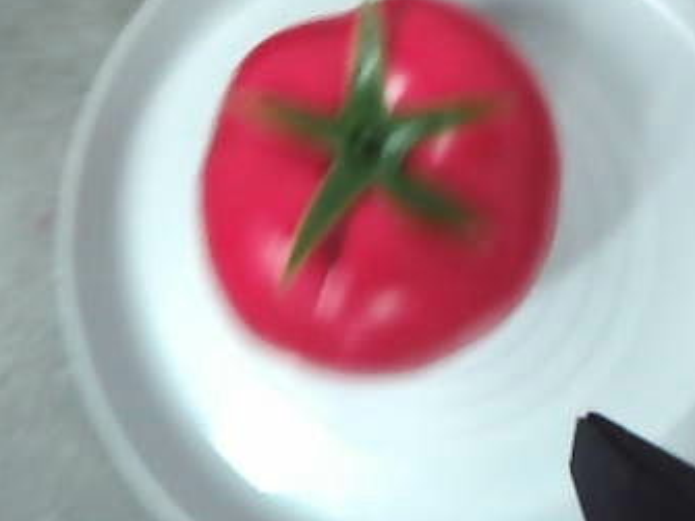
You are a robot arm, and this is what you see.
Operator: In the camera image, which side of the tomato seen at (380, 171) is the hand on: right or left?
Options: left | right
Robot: left
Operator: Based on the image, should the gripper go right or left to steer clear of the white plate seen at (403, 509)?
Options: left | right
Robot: left
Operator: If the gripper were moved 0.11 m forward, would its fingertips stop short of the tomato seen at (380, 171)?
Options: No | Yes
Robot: No
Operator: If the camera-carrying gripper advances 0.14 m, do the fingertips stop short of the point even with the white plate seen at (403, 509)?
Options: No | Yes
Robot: No
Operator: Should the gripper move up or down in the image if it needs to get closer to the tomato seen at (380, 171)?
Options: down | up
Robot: up
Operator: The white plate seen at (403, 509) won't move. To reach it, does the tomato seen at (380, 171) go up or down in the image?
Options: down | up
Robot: down
